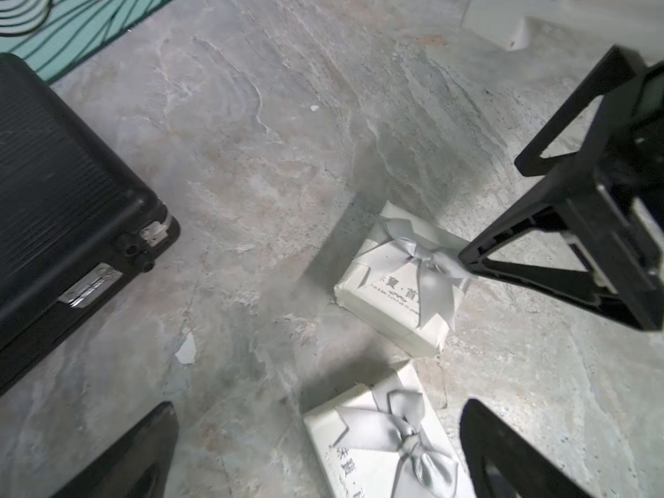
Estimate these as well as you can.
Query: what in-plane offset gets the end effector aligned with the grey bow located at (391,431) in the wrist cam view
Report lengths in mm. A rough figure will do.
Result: Right by 41 millimetres, down by 76 millimetres
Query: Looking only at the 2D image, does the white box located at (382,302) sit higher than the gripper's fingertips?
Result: Yes
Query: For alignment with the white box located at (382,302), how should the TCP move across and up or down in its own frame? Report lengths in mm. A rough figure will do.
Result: Right by 40 millimetres, down by 25 millimetres
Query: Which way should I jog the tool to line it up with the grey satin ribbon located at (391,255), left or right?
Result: Right
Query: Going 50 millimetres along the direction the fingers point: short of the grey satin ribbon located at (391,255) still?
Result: Yes
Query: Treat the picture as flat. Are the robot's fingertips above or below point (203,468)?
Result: Above
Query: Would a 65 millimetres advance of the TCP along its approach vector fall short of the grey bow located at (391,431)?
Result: No
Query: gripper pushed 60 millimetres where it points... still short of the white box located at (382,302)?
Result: Yes
